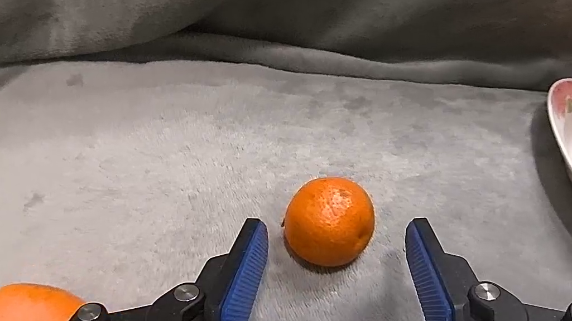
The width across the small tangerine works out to 0.034 m.
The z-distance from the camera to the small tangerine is 0.120 m.
